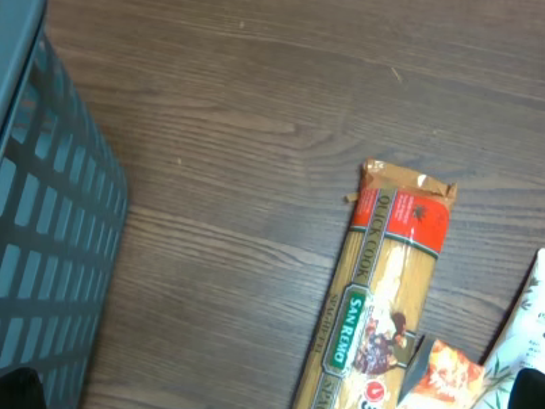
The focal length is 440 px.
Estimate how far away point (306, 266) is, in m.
0.420
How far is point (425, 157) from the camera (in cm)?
43.9
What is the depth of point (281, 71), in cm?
45.5
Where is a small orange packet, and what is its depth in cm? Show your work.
Pixel: (444, 385)
Endpoints: (408, 372), (469, 407)
Size in the image = √((469 − 408)² + (407 − 372)²) = 70 px
Real size ≈ 5.8 cm
Depth = focal length × real size ÷ size in the image = 440 × 5.8 ÷ 70 = 36.5 cm
